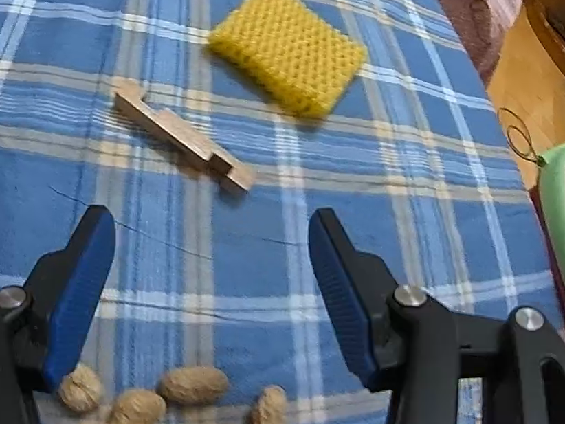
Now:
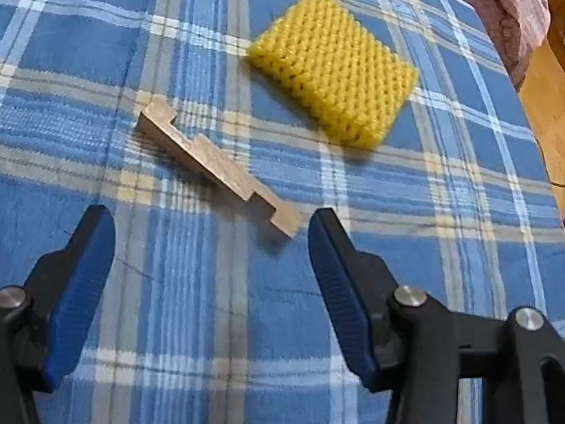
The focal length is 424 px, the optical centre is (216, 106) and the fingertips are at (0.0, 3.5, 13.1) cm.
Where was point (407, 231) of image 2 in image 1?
[358, 188]
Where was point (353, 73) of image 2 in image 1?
[303, 54]
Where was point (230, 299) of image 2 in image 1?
[197, 244]
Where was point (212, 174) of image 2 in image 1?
[178, 142]
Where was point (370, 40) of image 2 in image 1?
[320, 24]
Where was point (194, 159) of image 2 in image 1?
[163, 130]
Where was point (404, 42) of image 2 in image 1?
[356, 25]
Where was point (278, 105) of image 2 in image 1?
[235, 83]
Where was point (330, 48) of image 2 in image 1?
[281, 33]
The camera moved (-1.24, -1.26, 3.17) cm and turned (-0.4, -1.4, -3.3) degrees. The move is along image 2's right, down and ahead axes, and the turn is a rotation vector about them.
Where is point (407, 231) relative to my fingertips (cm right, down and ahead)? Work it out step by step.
Same point in image 1: (358, 188)
Lens distortion: too large to triangulate
Estimated depth ~ 18.0 cm
Right of the camera ~ 9.0 cm
Down from the camera ~ 5.9 cm
From the fingertips = (right, down, depth) - fingertips = (9.0, 5.9, 18.0) - (0.0, 3.5, 13.1) = (9.0, 2.4, 4.9) cm
Between the fingers? no
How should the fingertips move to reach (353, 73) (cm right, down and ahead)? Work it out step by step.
Same point in image 1: (303, 54)
Lens distortion: too large to triangulate
Estimated depth ~ 20.7 cm
Right of the camera ~ 7.0 cm
Down from the camera ~ -1.6 cm
From the fingertips = (right, down, depth) - fingertips = (7.0, -1.6, 20.7) - (0.0, 3.5, 13.1) = (7.0, -5.1, 7.6) cm
Between the fingers? no
